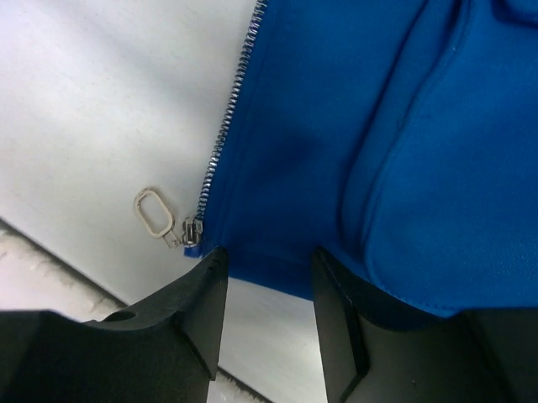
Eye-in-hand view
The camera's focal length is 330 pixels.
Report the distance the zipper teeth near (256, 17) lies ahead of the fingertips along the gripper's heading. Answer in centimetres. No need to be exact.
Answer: 5
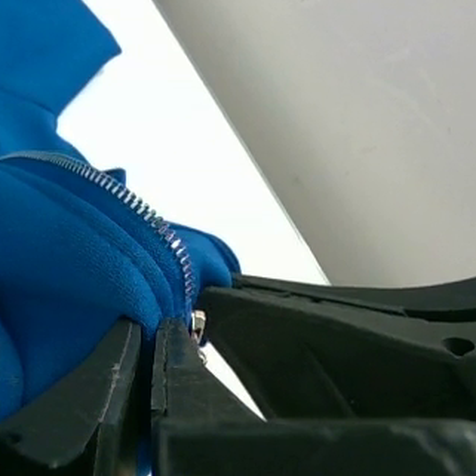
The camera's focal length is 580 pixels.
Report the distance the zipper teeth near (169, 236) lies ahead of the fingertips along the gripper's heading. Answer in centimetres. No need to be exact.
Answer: 2
